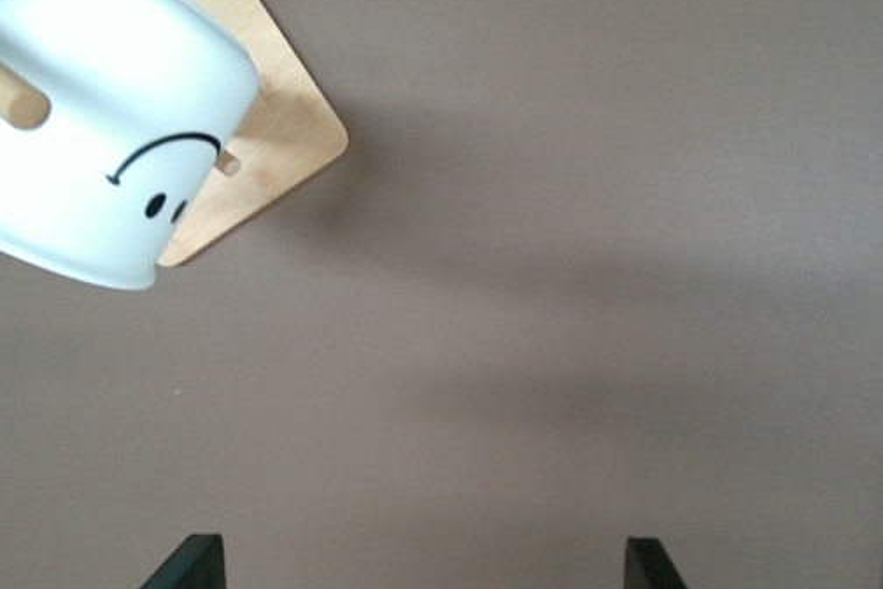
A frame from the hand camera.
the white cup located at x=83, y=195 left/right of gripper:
left
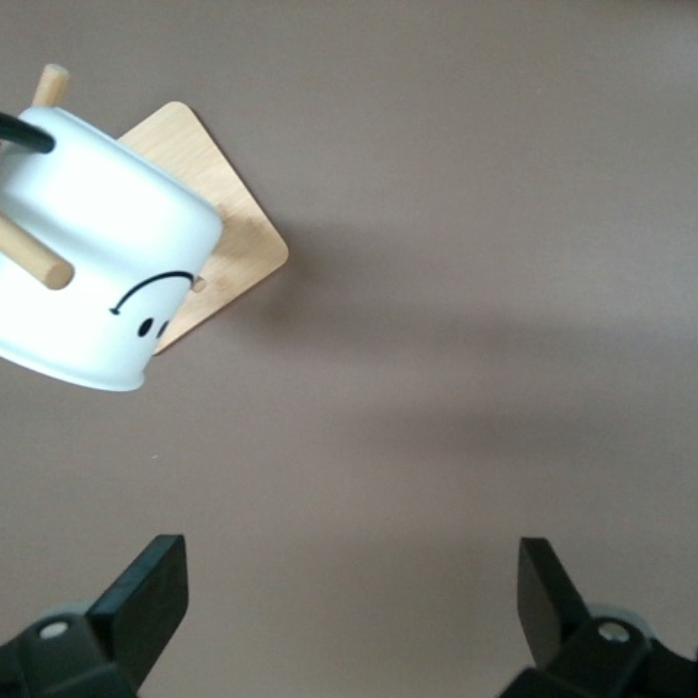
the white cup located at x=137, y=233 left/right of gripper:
left
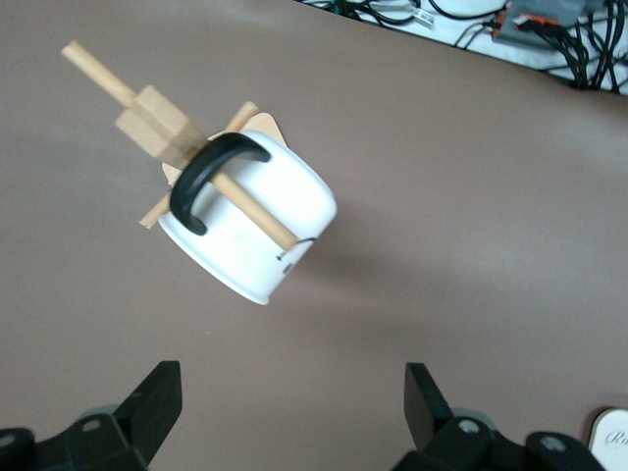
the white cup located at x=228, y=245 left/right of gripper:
left
